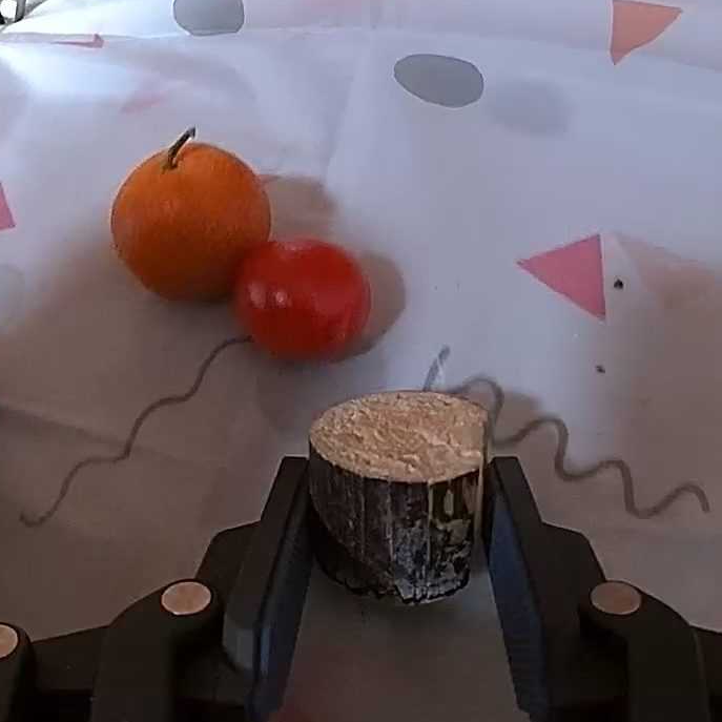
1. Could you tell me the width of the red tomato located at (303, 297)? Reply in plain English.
Somewhere near 3.1 cm.
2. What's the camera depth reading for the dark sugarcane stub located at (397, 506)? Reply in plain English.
I'd estimate 9.9 cm.
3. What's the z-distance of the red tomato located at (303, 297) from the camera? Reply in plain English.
It's 13.6 cm away.
